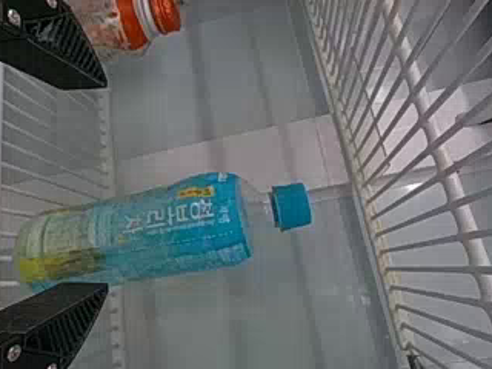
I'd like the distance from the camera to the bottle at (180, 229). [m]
About 0.214 m
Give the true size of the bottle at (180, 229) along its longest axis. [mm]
About 203 mm
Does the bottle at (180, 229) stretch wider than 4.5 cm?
Yes
